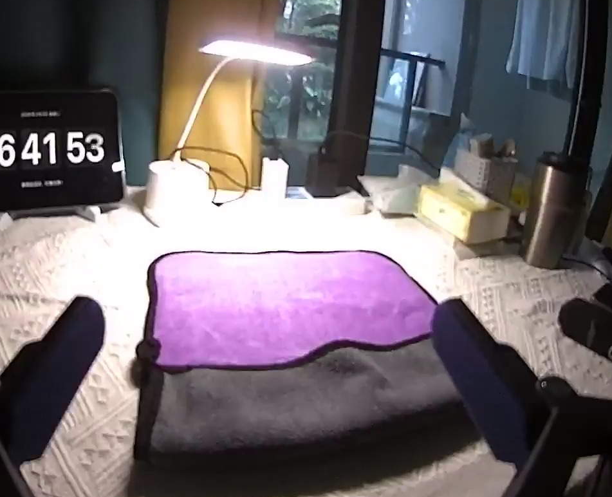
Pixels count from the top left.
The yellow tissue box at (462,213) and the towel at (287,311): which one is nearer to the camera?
towel

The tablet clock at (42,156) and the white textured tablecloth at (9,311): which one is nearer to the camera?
white textured tablecloth

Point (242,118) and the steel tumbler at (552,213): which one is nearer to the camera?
steel tumbler at (552,213)

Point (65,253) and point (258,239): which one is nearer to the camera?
point (65,253)

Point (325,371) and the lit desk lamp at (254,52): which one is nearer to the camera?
point (325,371)

